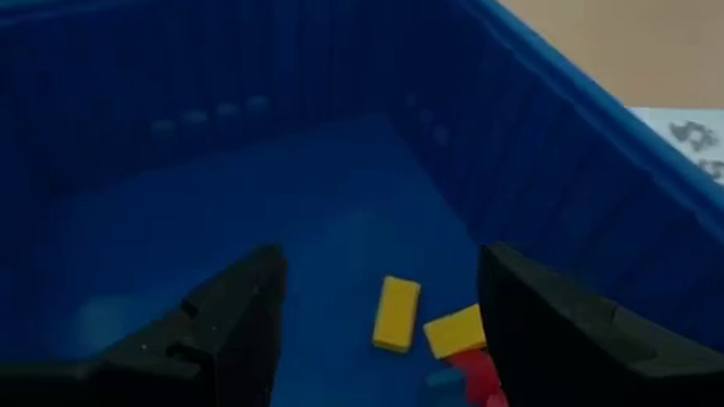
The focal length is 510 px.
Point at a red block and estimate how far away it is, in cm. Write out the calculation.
Pixel: (472, 360)
Edge pixels: (466, 351), (487, 397)
Apparent size = √((487 − 466)² + (397 − 351)²) = 51 px
True size ≈ 3.7 cm
Depth = focal length × true size ÷ apparent size = 510 × 3.7 ÷ 51 = 37.0 cm
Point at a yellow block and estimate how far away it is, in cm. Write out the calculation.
Pixel: (398, 293)
Edge pixels: (390, 348), (403, 280)
Apparent size = √((403 − 390)² + (348 − 280)²) = 69 px
True size ≈ 6.1 cm
Depth = focal length × true size ÷ apparent size = 510 × 6.1 ÷ 69 = 45.1 cm
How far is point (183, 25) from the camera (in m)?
0.43
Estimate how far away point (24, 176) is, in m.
0.46
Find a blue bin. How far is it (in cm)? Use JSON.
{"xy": [301, 99], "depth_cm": 54.2}
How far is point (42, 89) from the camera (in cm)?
41.7
